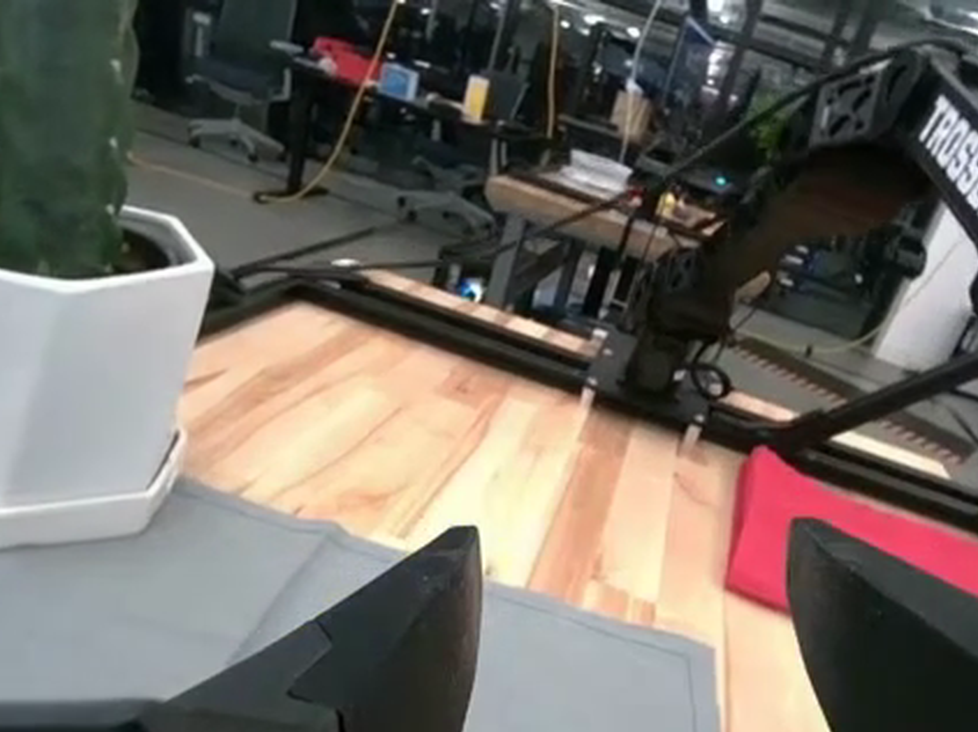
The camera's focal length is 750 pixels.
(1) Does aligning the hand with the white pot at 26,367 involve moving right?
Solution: Nope
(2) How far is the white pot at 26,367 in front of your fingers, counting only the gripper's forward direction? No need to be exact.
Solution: 20 centimeters
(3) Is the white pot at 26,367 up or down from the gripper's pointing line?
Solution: Down
